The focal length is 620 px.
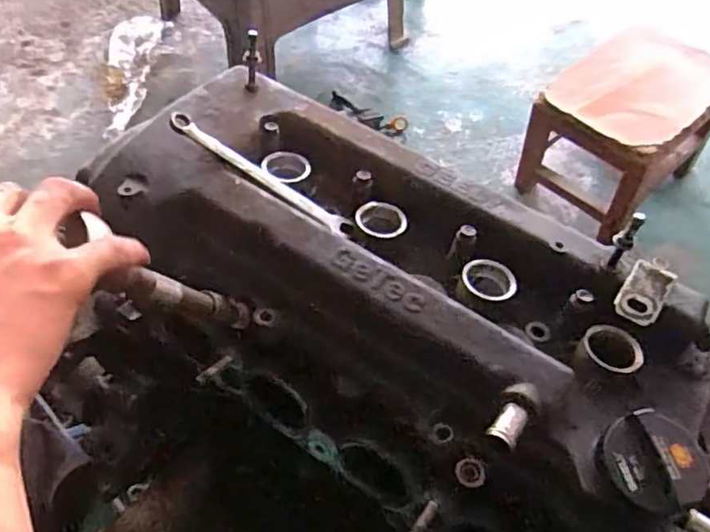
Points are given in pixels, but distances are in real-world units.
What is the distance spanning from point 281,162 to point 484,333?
0.701 feet

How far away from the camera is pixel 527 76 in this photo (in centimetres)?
149.8

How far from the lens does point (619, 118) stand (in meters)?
1.06

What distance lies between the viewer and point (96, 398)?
0.58m

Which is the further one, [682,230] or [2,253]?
[682,230]

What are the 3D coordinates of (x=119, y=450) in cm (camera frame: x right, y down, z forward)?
(-22.5, 17.6, 58.9)

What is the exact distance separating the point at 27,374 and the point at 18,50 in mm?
1589

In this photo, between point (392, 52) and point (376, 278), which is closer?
point (376, 278)

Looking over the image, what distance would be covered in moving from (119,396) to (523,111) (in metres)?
1.11

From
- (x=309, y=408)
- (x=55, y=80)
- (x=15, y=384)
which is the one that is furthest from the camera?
(x=55, y=80)

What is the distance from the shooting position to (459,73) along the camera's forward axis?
1.47 metres

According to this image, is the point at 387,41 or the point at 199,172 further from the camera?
the point at 387,41

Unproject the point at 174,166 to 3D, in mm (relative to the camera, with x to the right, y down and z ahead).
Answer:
(-134, -74, 460)

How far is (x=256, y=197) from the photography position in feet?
1.45

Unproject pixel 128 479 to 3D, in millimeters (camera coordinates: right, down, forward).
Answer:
(-217, 205, 591)

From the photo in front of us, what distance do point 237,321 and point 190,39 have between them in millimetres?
1314

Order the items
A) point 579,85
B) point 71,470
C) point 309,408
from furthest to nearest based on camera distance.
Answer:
point 579,85 > point 71,470 > point 309,408

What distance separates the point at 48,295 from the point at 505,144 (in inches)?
49.22

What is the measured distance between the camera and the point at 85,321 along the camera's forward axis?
0.53 m

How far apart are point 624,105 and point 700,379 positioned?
0.79 m

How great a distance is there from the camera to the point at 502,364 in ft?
1.22

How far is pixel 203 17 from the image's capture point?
1.57 m

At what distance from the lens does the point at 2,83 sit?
1.47 meters
